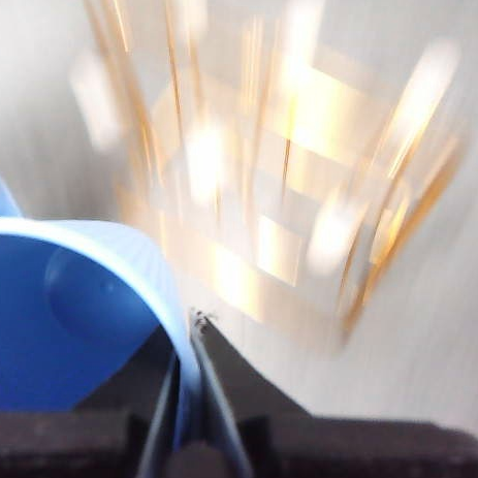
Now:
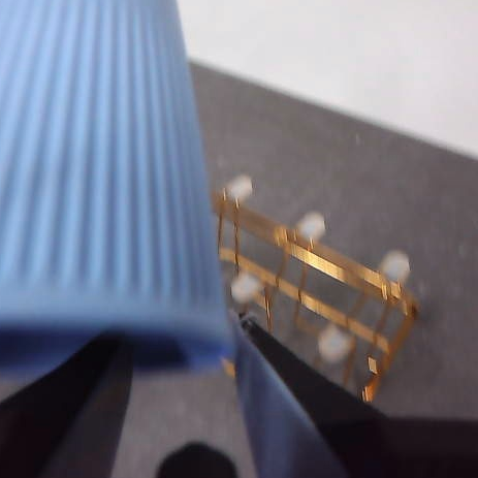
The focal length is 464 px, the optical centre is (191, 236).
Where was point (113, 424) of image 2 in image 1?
on the gripper
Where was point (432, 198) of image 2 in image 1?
out of view
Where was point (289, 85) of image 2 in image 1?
out of view
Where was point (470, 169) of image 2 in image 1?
out of view
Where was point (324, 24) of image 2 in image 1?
out of view
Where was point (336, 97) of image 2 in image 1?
out of view
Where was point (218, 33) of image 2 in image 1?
out of view
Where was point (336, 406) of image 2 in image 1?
on the gripper
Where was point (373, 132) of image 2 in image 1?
out of view
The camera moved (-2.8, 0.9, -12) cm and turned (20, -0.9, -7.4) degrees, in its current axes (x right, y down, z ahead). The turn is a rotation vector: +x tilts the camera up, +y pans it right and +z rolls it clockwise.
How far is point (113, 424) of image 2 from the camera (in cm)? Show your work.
Match in image 1: it moves with the camera, so can't triangulate
Depth ≈ 10.7 cm
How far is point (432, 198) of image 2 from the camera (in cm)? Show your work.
Match in image 1: out of view, so can't triangulate
Depth ≈ 62.8 cm
